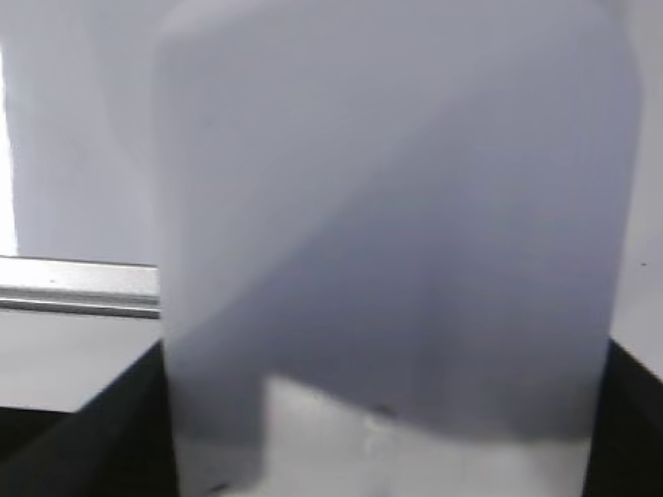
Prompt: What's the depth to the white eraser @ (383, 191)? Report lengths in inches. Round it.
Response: Around 4 inches.

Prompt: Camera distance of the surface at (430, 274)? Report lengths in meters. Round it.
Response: About 0.09 meters.

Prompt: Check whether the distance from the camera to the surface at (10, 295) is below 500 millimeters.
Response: yes

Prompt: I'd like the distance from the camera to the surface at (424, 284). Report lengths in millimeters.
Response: It's about 95 millimeters away.

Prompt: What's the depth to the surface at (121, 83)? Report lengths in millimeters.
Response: About 245 millimeters from the camera.

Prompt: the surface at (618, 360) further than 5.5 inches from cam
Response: no

